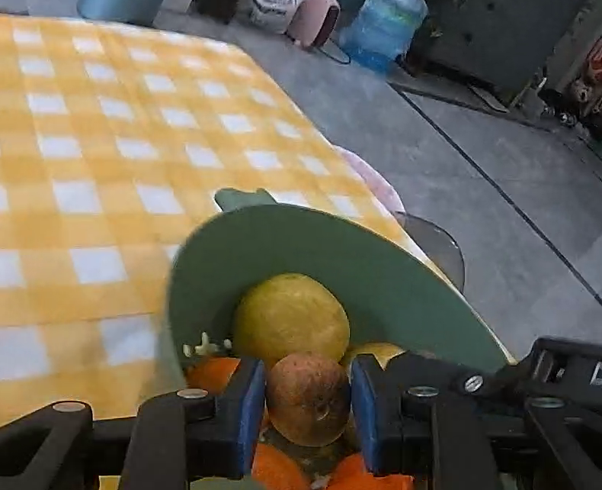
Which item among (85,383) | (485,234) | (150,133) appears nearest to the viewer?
(85,383)

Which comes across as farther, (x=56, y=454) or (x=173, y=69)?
(x=173, y=69)

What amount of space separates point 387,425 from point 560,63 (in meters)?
4.535

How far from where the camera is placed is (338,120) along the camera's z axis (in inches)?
72.14

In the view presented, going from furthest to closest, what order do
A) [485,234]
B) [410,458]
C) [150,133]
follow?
1. [485,234]
2. [150,133]
3. [410,458]

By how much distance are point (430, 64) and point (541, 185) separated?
93.3 cm

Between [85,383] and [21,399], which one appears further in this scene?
[85,383]

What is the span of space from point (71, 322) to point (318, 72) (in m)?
1.957

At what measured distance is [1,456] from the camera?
3.06 inches

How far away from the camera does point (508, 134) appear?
2930 millimetres

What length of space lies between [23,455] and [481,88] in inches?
145.42

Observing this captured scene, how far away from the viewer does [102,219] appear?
1.110 feet

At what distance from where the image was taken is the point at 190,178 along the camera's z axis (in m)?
0.422

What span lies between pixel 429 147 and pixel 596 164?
103.00 inches

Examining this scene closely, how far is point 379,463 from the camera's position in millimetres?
99

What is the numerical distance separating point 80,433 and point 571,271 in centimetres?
214.7

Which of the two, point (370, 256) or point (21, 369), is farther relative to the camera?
point (370, 256)

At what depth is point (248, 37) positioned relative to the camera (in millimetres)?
1994

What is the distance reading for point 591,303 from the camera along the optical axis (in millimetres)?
1809

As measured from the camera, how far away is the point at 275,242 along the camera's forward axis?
301mm

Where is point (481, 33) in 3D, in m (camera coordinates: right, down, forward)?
(0.963, -1.128, 2.788)

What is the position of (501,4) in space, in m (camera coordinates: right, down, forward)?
(1.058, -1.266, 2.692)

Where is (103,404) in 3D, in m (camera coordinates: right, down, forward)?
(-0.093, 0.074, 0.248)
